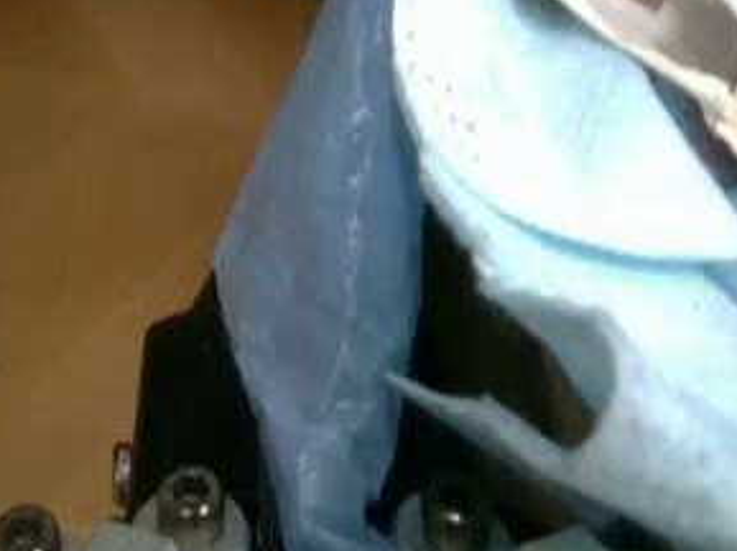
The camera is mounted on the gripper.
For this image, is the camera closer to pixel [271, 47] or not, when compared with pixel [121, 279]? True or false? False
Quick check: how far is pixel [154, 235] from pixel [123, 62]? Around 18.0 cm
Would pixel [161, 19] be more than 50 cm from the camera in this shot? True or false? True
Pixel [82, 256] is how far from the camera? Around 90.1 cm
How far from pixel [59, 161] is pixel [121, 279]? Around 12.9 cm
